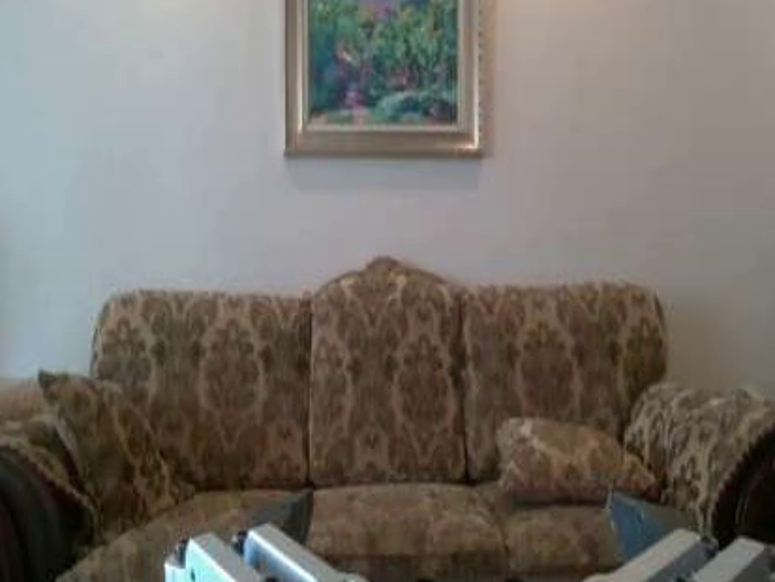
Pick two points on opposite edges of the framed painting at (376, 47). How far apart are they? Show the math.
Real span ≈ 77.7 cm
Edges: (286, 47), (479, 47)
Apparent span = 479 − 286 = 193 px
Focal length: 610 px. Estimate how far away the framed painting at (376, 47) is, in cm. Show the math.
Depth = focal length × real span ÷ apparent span = 610 × 77.7 ÷ 193 = 245.6 cm
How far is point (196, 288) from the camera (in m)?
2.408
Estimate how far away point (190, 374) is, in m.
2.077
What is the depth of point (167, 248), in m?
2.402
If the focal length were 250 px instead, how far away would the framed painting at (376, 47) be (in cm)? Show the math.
Depth = focal length × real span ÷ apparent span = 250 × 77.7 ÷ 193 = 100.6 cm
